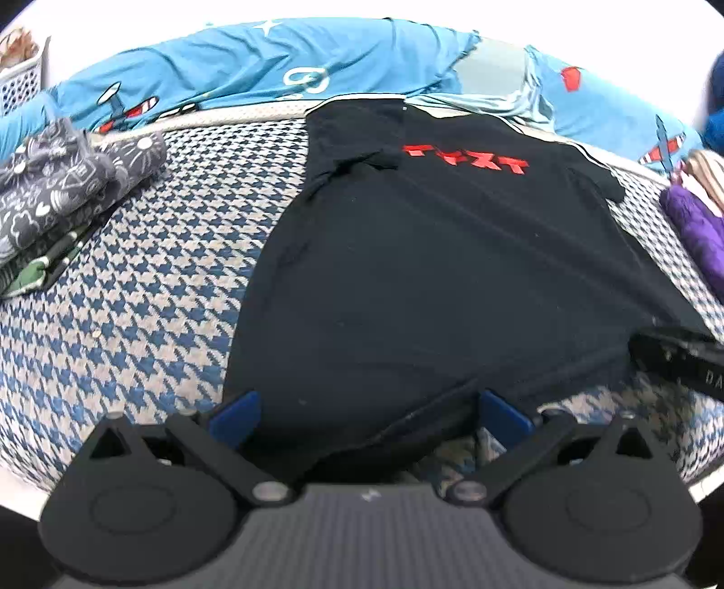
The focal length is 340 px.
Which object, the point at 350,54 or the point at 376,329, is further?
the point at 350,54

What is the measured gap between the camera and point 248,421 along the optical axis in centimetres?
12.3

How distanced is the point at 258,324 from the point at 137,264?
5.96 inches

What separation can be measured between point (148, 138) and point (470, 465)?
1.377 feet

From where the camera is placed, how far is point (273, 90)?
1.465 feet

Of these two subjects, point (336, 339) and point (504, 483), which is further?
point (336, 339)

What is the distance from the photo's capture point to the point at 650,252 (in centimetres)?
31.2

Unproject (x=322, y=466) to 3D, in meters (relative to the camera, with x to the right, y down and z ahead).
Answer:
(-0.021, 0.068, 0.138)

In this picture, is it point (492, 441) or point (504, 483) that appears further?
point (492, 441)

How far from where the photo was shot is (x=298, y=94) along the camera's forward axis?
0.457m

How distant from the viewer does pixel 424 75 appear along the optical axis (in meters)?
0.445

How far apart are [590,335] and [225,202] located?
0.347 meters

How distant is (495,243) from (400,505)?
0.254 meters

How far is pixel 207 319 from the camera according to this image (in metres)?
0.208

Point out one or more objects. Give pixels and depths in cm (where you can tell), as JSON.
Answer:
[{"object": "houndstooth bedcover", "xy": [150, 290], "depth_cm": 22.1}, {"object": "blue airplane-print sheet", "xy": [281, 59], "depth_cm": 42.5}, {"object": "grey patterned folded garment", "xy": [59, 181]}]

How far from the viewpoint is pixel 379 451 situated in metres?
0.150

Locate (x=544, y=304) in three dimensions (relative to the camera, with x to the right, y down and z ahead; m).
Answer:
(0.131, -0.006, 0.230)

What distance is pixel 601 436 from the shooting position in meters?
0.075
